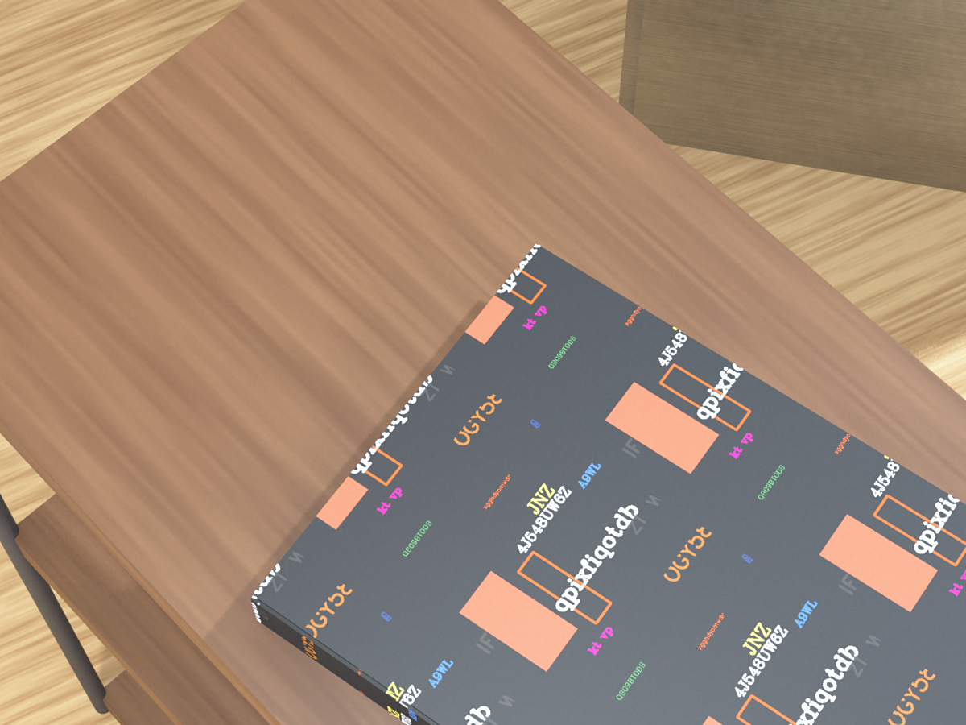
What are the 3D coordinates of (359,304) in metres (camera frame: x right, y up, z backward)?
(-0.035, 0.016, -0.585)

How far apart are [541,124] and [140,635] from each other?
251mm

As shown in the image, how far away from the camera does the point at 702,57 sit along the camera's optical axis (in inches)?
39.40

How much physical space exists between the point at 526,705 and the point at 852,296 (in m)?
0.56

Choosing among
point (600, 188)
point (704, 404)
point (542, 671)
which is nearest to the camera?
point (542, 671)

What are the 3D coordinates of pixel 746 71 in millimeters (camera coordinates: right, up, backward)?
(127, 140, -1003)

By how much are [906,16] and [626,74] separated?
0.15 m

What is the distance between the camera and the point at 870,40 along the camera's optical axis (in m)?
0.96

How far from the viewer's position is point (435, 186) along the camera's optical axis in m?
0.60

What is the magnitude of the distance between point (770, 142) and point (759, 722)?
582mm

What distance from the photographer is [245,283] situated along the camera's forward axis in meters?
0.59

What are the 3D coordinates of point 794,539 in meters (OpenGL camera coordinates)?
(0.080, -0.045, -0.534)

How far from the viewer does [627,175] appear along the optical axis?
0.60 metres

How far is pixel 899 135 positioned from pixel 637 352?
506mm

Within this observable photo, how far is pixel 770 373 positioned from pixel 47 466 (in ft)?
0.65

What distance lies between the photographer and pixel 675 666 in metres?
0.52

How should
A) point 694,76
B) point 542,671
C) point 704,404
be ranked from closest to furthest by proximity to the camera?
point 542,671, point 704,404, point 694,76

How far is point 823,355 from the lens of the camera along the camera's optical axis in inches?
22.69

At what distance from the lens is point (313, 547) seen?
0.53 metres

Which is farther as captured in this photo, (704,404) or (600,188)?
(600,188)

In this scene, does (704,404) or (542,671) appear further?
(704,404)

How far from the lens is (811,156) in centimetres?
105.7
